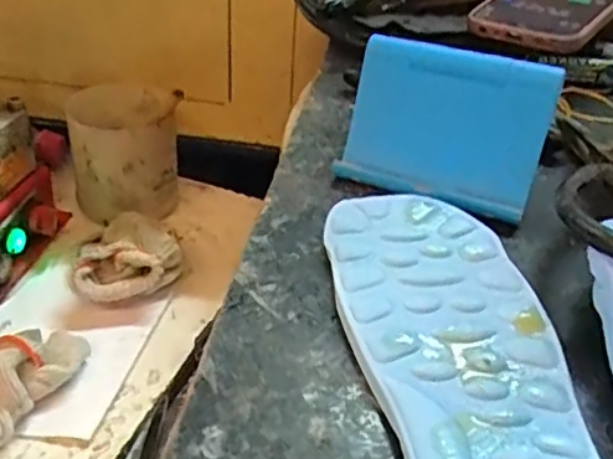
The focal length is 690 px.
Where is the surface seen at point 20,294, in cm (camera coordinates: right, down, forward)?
(-22.2, 5.1, 53.5)

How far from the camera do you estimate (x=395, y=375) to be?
0.241m

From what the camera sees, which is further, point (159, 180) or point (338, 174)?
point (159, 180)

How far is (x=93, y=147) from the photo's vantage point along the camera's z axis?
0.563 meters

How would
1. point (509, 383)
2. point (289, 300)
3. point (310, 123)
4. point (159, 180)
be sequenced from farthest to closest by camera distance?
point (159, 180), point (310, 123), point (289, 300), point (509, 383)

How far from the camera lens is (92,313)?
0.510 meters

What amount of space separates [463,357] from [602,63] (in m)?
0.296

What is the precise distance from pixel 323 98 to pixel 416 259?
0.606 ft

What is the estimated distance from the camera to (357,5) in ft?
1.582

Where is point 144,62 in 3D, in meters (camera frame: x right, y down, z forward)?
(-0.166, -0.171, 0.703)

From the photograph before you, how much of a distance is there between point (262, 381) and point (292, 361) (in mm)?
14

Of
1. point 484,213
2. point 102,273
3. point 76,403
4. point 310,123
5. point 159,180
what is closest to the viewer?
point 484,213

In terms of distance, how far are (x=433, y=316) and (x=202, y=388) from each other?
9.1 centimetres

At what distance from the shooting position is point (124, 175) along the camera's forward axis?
1.911 feet

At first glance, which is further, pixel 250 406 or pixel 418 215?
pixel 418 215

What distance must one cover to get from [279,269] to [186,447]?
97mm

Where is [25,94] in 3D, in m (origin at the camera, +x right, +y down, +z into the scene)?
(-0.272, -0.130, 0.666)

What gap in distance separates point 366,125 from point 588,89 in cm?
18.5

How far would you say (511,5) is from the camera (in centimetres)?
46.4

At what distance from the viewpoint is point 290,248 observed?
0.317 meters

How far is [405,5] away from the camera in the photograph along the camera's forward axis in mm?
513

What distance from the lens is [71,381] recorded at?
46.5 cm

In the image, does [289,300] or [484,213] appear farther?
[484,213]
